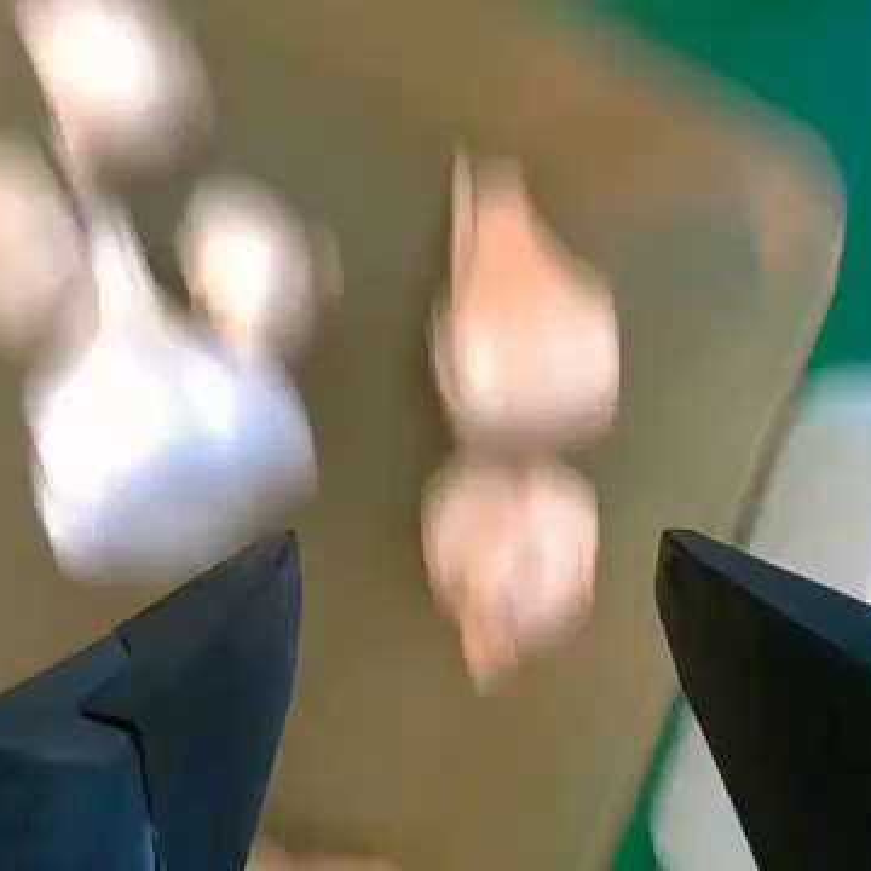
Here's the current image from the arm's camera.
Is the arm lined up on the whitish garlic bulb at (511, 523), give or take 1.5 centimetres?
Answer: no
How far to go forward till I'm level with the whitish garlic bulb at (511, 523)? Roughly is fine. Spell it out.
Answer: seven centimetres
